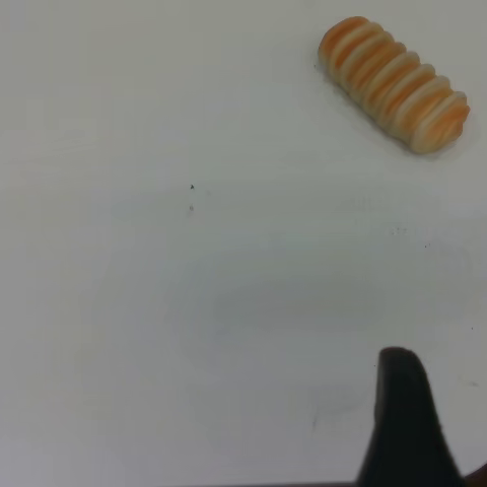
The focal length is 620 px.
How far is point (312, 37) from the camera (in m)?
0.573
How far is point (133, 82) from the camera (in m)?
0.552
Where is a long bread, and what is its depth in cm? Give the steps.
Position in the image: (396, 82)
Endpoints: (326, 32), (456, 138)
Apparent span = √((456 − 326)² + (138 − 32)²) = 168 px
Actual span ≈ 14.7 cm
Depth = focal length × actual span / apparent span = 620 × 14.7 / 168 = 54.2 cm
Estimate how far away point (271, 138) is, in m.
0.524
